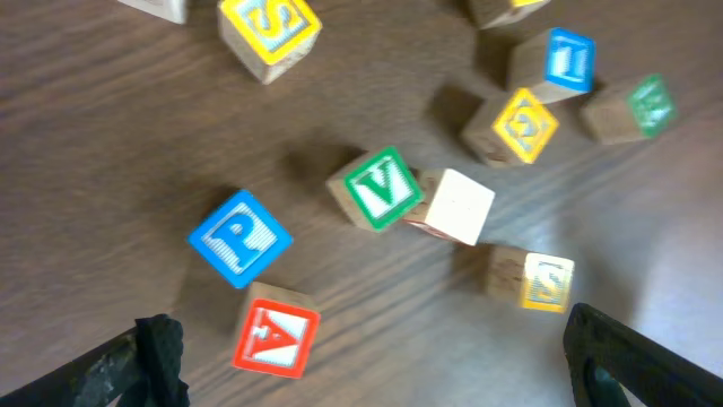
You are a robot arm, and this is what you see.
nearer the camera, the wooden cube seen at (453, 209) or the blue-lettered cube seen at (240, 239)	the blue-lettered cube
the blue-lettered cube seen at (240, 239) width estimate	0.030 m
